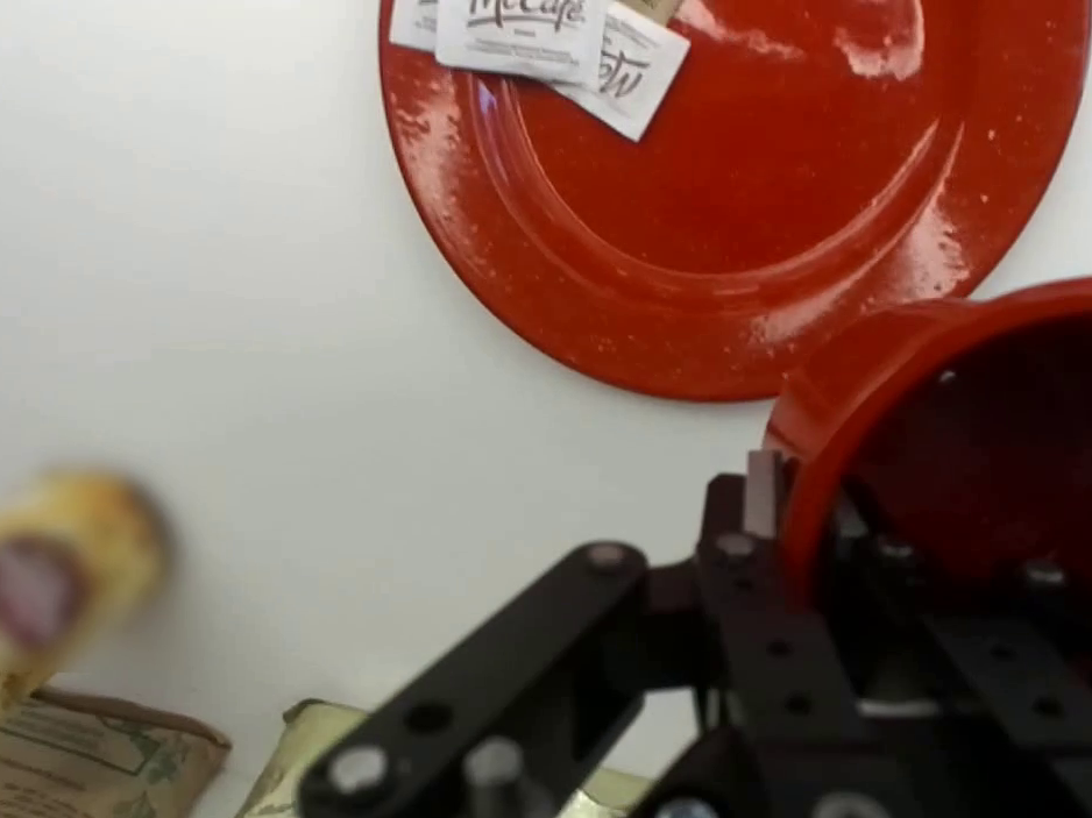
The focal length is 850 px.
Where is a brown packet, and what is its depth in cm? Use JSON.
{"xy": [91, 766], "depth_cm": 40.6}
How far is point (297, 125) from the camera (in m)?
0.361
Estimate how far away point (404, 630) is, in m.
0.438
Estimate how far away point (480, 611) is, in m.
0.430
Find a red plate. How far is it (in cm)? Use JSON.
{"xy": [821, 196], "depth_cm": 34.8}
